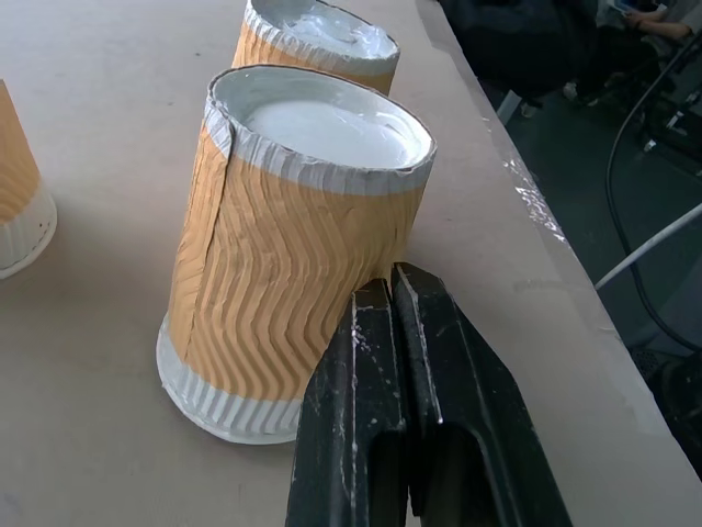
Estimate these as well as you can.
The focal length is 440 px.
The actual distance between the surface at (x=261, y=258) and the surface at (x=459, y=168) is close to two hundred twenty-one millimetres.
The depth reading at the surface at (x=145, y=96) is two hundred twenty-eight millimetres.
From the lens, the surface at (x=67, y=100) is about two hundred five millimetres away.
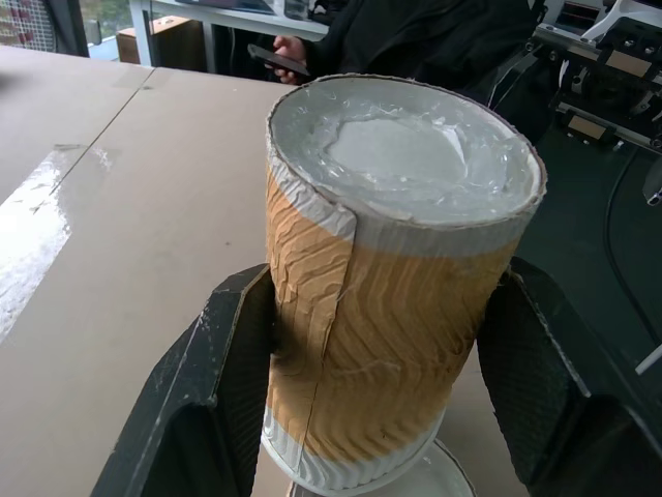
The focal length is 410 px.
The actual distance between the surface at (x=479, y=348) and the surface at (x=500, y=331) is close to eleven millimetres.
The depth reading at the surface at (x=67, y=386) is one hundred ninety-nine millimetres.
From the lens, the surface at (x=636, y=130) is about one hundred eighty-nine millimetres away.
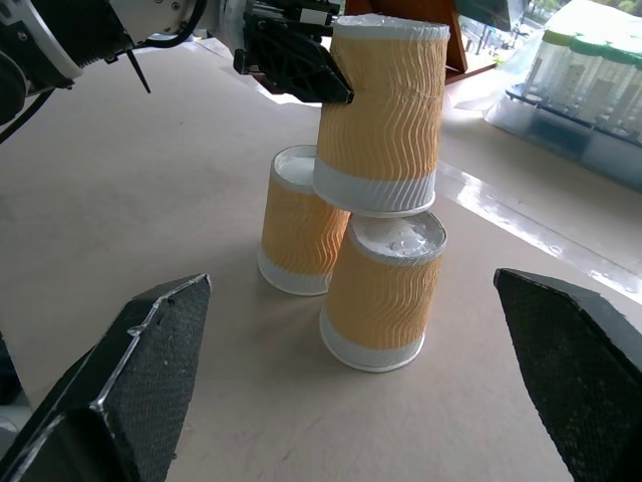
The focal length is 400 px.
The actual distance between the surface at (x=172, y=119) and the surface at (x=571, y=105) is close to four hundred sixty-two millimetres.
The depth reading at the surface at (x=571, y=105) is four hundred forty-seven millimetres.
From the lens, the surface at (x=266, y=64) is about two hundred twenty-four millimetres away.
